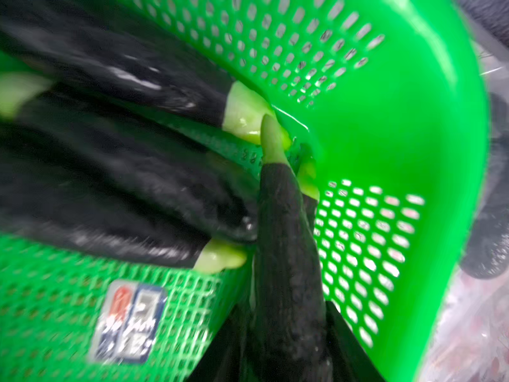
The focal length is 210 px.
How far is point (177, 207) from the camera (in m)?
0.108
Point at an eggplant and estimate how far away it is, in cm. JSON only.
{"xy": [140, 155], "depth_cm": 10.1}
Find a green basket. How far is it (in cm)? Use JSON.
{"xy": [365, 70], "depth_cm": 10.4}
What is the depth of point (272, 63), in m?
0.116
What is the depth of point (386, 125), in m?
0.116
